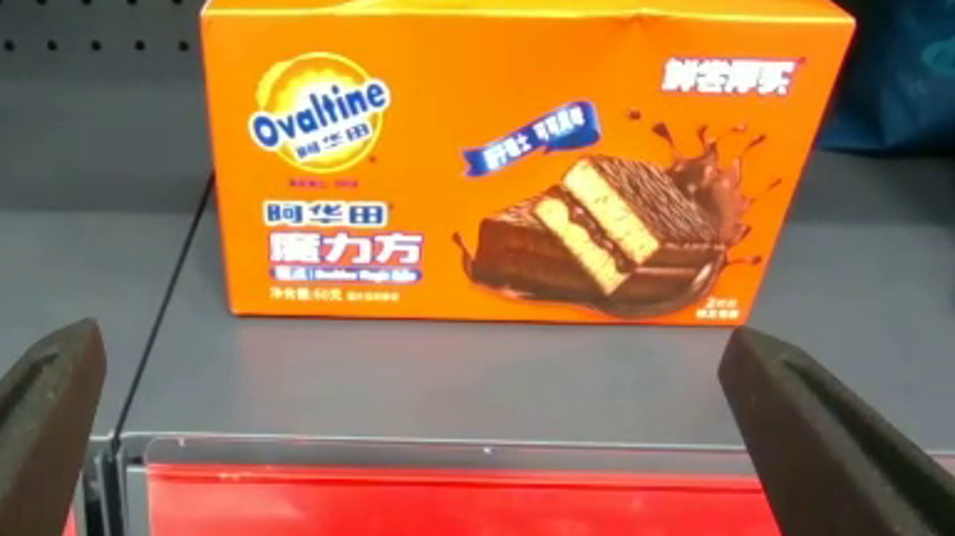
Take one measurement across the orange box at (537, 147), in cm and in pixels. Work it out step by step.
Actual size ≈ 17.4 cm
Endpoints: (214, 141), (807, 153)
Apparent size = √((807 − 214)² + (153 − 141)²) = 593 px
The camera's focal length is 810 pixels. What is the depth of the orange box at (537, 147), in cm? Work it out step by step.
Depth = focal length × actual size ÷ apparent size = 810 × 17.4 ÷ 593 = 23.8 cm
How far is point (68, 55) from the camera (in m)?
0.467
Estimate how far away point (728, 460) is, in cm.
22.8
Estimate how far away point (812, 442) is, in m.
0.098
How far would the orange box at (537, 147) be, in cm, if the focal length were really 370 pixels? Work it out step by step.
Depth = focal length × actual size ÷ apparent size = 370 × 17.4 ÷ 593 = 10.9 cm
